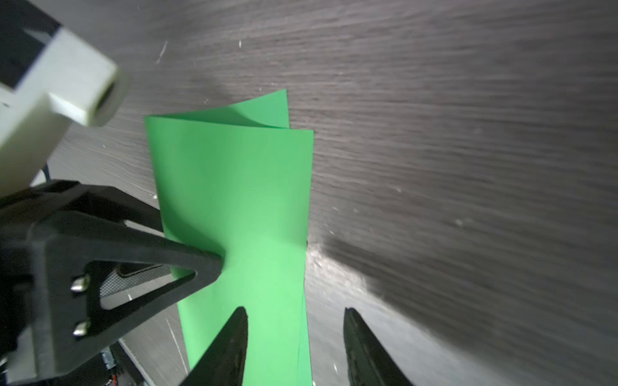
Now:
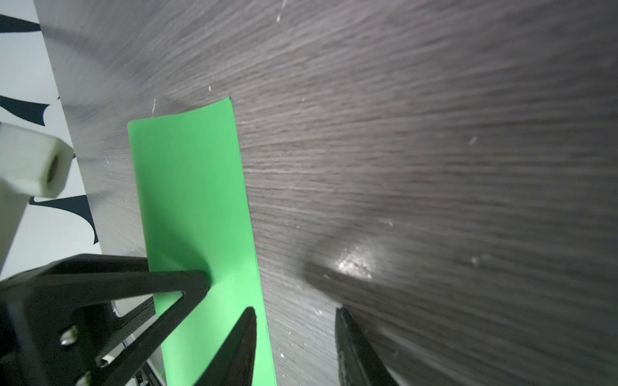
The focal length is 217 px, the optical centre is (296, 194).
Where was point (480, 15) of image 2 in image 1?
[502, 35]
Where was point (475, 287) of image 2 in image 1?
[456, 242]
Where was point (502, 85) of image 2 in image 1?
[506, 92]
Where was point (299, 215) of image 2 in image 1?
[315, 178]
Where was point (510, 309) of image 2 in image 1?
[477, 258]
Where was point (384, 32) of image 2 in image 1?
[425, 31]
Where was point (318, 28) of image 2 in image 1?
[367, 12]
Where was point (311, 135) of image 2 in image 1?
[341, 106]
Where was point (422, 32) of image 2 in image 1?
[456, 38]
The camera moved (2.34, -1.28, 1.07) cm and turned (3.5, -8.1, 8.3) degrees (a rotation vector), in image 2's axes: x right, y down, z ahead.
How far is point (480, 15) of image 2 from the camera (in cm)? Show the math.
Match in image 1: (502, 35)
Lens distortion: small, but non-square pixels can throw off triangulation
Depth by eye ≈ 5.1 cm
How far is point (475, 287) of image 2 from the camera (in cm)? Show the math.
Match in image 1: (456, 242)
Lens distortion: small
With the camera's turn undone = (456, 242) rotated by (-3.5, 8.1, -8.3) degrees = (519, 234)
Parallax in y = 234 - 287 = -53 px
Pixels from centre = 234 - 194 = 40 px
Depth = (focal length · move down - pixels from centre · move ahead) / parallax = (217 · (-1.28) - 40 · 1.07) / (-53) = (-277.76 - 42.8) / (-53) = -320.56 / (-53) = 6.0 cm
